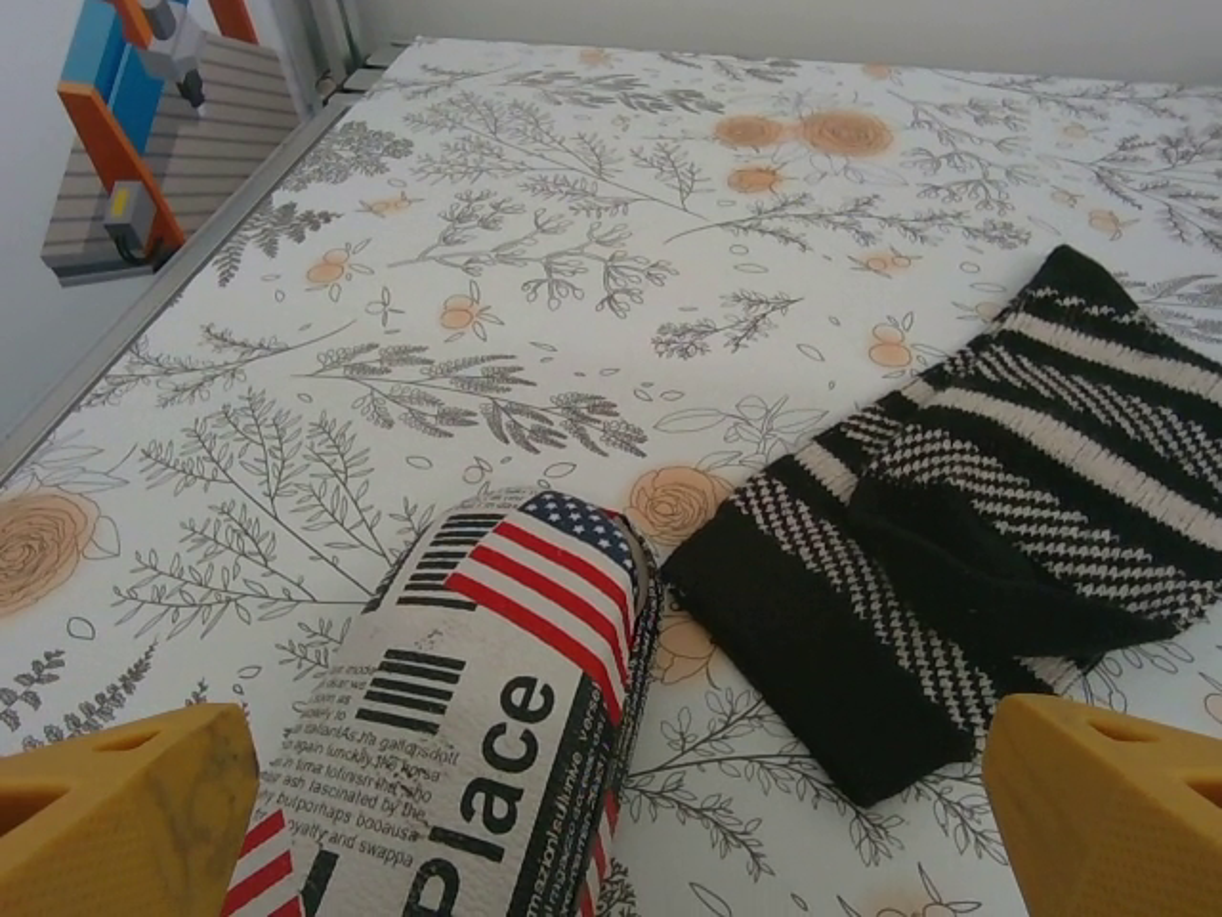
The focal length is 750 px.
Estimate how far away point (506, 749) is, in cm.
12.7
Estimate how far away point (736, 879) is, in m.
0.14
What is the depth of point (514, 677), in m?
0.14
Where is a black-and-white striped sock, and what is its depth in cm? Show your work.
Position in the image: (955, 554)
Edges: (884, 396), (1089, 670)
Span in pixels = sqrt((1089 - 884)**2 + (670 - 396)**2) = 342 px
Real span ~ 8.6 cm
Depth = focal length * real span / span in pixels = 750 * 8.6 / 342 = 18.9 cm
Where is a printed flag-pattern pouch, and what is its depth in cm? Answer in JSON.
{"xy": [478, 726], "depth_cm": 13.0}
